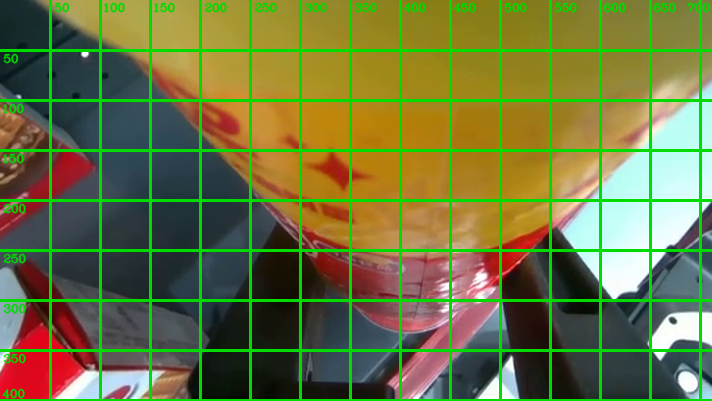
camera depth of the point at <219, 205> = 28 cm
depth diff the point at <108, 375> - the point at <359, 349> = -12 cm
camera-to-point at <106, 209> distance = 29 cm
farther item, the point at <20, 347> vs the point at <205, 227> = The point at <205, 227>
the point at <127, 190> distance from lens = 29 cm
